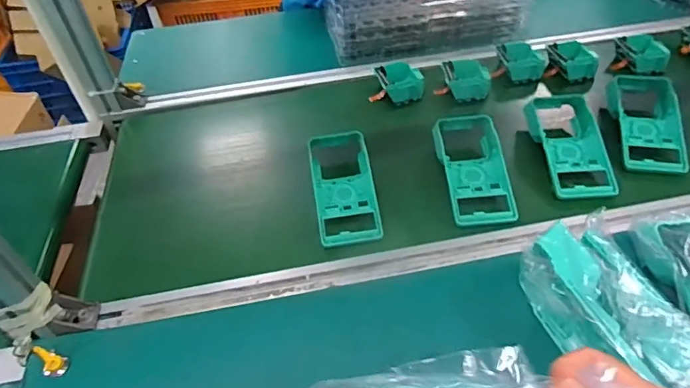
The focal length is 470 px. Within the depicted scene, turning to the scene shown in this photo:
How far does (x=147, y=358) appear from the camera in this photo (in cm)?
51.6

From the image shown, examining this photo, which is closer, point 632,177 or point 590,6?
point 632,177

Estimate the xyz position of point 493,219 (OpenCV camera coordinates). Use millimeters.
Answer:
(192, 33, 609)

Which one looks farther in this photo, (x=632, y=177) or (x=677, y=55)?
(x=677, y=55)

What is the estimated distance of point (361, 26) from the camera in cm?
88.5

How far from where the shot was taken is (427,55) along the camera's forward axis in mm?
927

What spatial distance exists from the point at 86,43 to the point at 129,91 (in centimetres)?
10.2

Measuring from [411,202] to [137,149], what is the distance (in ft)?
1.729

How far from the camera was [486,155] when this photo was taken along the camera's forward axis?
27.49 inches

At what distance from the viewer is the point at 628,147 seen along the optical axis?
680 mm

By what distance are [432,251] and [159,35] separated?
877 mm

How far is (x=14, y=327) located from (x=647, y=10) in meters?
1.310

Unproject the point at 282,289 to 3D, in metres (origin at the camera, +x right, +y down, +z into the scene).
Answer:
(-0.074, 0.112, 0.555)

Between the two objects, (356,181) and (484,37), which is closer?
(356,181)

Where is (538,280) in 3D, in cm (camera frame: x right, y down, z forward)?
(20.5, 9.2, 50.2)

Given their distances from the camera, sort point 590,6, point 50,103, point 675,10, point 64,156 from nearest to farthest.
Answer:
point 64,156 < point 675,10 < point 590,6 < point 50,103

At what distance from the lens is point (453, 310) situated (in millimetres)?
568

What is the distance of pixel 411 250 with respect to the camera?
59.3cm

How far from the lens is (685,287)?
1.576 feet

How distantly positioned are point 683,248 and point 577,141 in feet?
0.752

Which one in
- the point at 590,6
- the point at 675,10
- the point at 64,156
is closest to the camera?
the point at 64,156

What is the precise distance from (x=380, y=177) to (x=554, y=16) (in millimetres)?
744

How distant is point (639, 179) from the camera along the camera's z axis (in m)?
0.662
